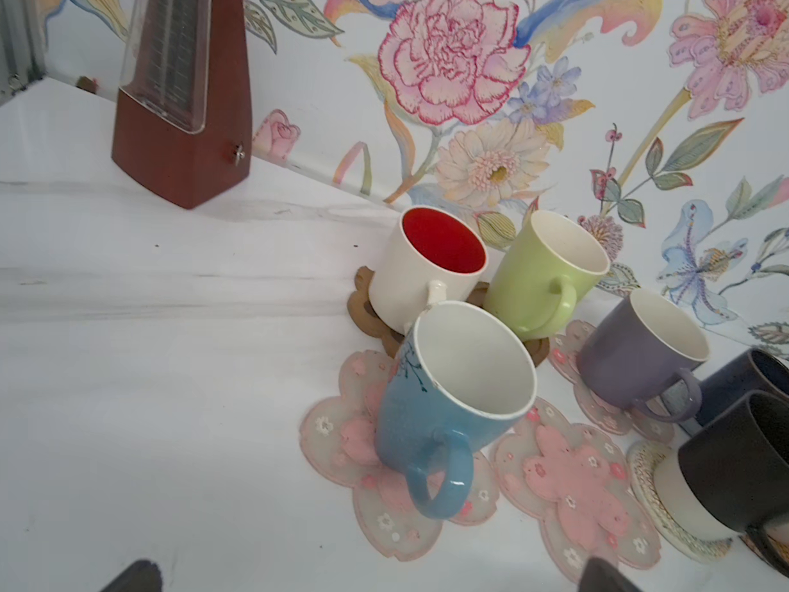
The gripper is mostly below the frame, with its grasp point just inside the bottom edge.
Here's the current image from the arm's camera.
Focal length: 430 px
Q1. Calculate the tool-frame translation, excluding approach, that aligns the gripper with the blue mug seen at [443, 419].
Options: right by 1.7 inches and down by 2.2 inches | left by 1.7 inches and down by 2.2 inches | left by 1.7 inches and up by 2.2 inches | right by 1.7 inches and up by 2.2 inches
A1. right by 1.7 inches and down by 2.2 inches

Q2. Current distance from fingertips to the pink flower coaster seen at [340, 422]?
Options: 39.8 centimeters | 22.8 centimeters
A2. 22.8 centimeters

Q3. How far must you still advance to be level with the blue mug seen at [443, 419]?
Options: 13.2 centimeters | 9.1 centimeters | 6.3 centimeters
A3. 13.2 centimeters

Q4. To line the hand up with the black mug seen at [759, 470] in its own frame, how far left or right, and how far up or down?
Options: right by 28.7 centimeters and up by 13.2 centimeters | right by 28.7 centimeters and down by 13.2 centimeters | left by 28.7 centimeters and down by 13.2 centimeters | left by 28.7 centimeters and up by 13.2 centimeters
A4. right by 28.7 centimeters and down by 13.2 centimeters

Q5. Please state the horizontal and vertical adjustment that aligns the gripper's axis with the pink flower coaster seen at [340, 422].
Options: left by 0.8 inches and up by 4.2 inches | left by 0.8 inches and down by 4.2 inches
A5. left by 0.8 inches and down by 4.2 inches

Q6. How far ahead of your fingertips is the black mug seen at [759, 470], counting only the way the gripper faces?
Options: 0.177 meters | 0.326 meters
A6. 0.177 meters

